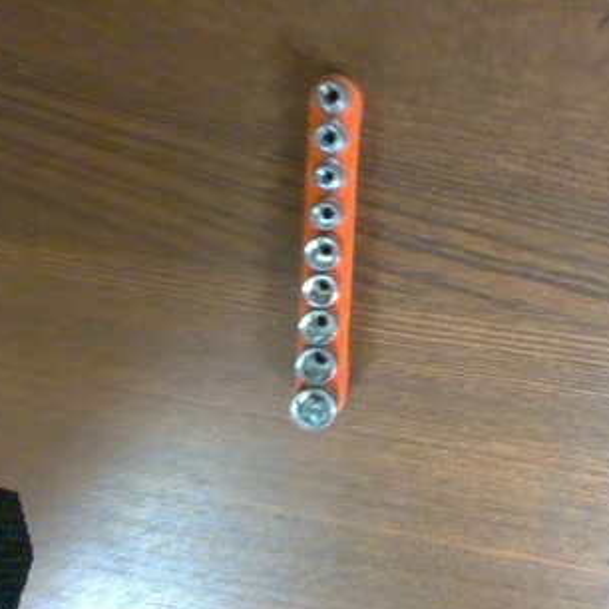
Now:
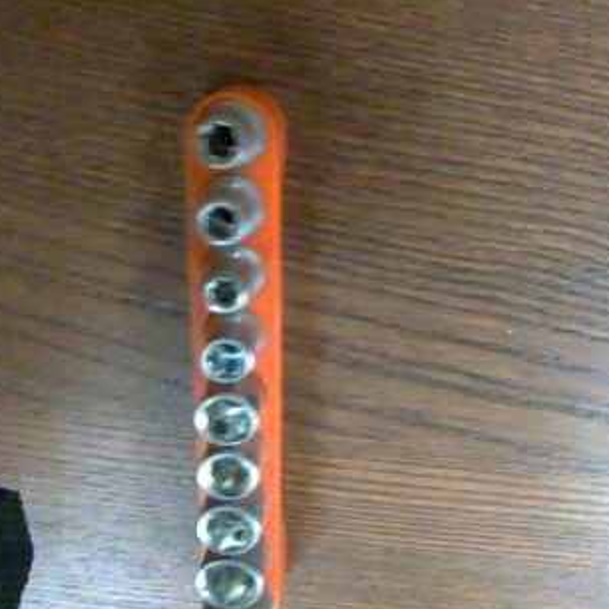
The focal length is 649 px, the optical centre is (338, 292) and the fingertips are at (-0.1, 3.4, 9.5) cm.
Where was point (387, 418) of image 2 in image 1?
[416, 279]
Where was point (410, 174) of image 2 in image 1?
[431, 125]
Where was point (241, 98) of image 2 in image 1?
[342, 78]
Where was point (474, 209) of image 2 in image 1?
[466, 146]
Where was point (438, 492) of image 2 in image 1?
[447, 332]
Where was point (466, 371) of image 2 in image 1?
[464, 248]
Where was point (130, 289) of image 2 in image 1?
[265, 191]
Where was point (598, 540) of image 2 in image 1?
[550, 372]
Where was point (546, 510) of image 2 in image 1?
[515, 348]
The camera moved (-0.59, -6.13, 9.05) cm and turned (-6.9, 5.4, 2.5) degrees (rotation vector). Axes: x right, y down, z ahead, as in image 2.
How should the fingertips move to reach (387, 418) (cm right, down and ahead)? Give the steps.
Match in image 1: (416, 279)
Lens distortion: small
Without the rotation = (416, 279) rotated by (6.9, -5.4, -2.5) degrees = (353, 198)
Parallax in y = 198 − 418 = -220 px
Pixels from centre = 198 − 292 = -94 px
Depth = (focal length × move down − pixels from centre × move ahead) ÷ parallax = (649 × (-6.13) − (-94) × 9.05) ÷ (-220) = (-3978.37 − (-850.7)) ÷ (-220) = -3127.67 ÷ (-220) = 14.2 cm
Right of the camera = (x − centre x) × depth ÷ focal length = (387 − 338) × 14.2 ÷ 649 = 1.1 cm
Down from the camera = (y − centre y) × depth ÷ focal length = (418 − 292) × 14.2 ÷ 649 = 2.8 cm
Offset = (right, down, depth) − fingertips = (1.1, 2.8, 14.2) − (-0.1, 3.4, 9.5) = (1.2, -0.6, 4.7) cm
Between the fingers? no
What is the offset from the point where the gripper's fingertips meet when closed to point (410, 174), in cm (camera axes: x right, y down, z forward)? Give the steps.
Match in image 1: (431, 125)
Lens distortion: small
Without the rotation = (431, 125) rotated by (6.9, -5.4, -2.5) degrees = (362, 38)
Parallax in y = 38 − 174 = -136 px
Pixels from centre = 38 − 292 = -254 px
Depth = (focal length × move down − pixels from centre × move ahead) ÷ parallax = (649 × (-6.13) − (-254) × 9.05) ÷ (-136) = (-3978.37 − (-2298.7)) ÷ (-136) = -1679.67 ÷ (-136) = 12.4 cm
Right of the camera = (x − centre x) × depth ÷ focal length = (410 − 338) × 12.4 ÷ 649 = 1.4 cm
Down from the camera = (y − centre y) × depth ÷ focal length = (174 − 292) × 12.4 ÷ 649 = -2.3 cm
Offset = (right, down, depth) − fingertips = (1.4, -2.3, 12.4) − (-0.1, 3.4, 9.5) = (1.5, -5.7, 2.9) cm
Between the fingers? no
